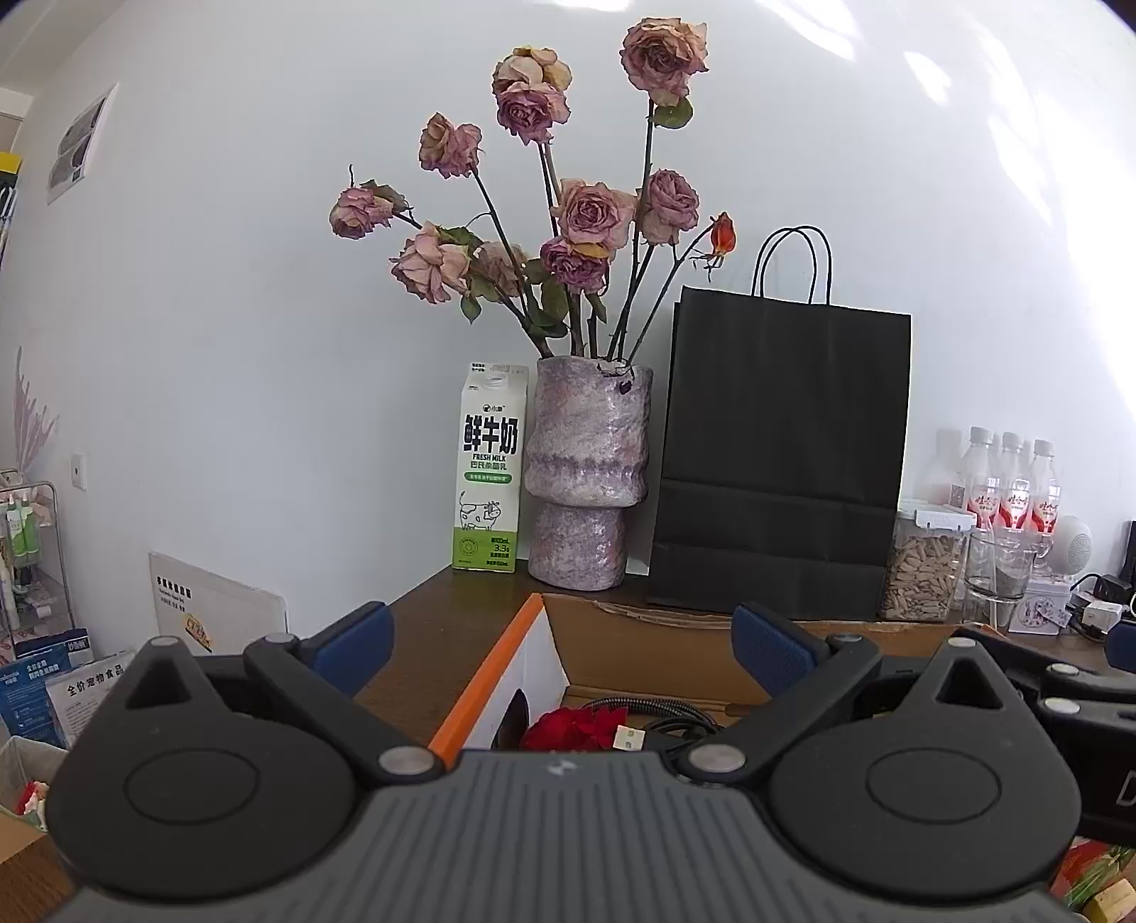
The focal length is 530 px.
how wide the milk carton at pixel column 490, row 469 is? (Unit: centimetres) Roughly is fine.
7 cm

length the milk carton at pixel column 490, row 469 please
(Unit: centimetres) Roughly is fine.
23 cm

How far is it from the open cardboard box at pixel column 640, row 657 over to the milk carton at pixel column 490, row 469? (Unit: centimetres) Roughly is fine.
30 cm

